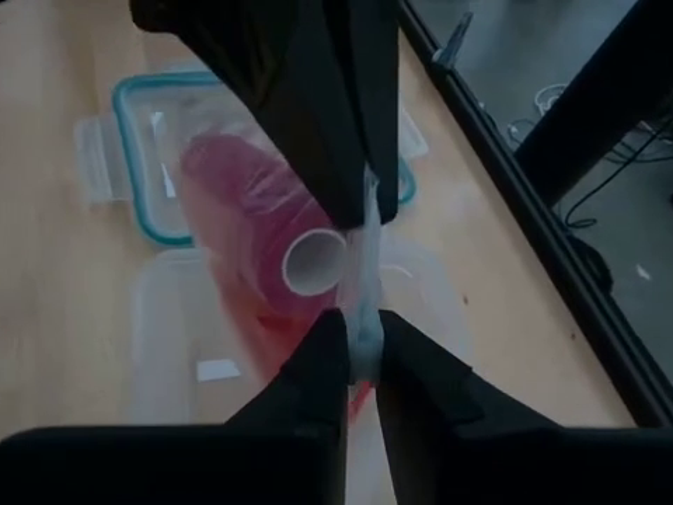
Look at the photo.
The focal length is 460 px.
- farther object (the spot at (404, 337) | the spot at (661, 147)): spot at (661, 147)
- lens-to-spot at (376, 101) distance (centimeters): 10
- distance from the spot at (613, 191) to the spot at (314, 299) (centimeters): 204
- est. distance the spot at (569, 56) to the spot at (25, 129) (centimeters): 256
- the spot at (25, 129) range from camera (centimeters): 34
- distance the spot at (404, 337) to the spot at (376, 101) (centimeters): 5
- greater camera distance (the spot at (314, 299), the spot at (613, 191)): spot at (613, 191)
- the spot at (569, 56) depth (centimeters): 230
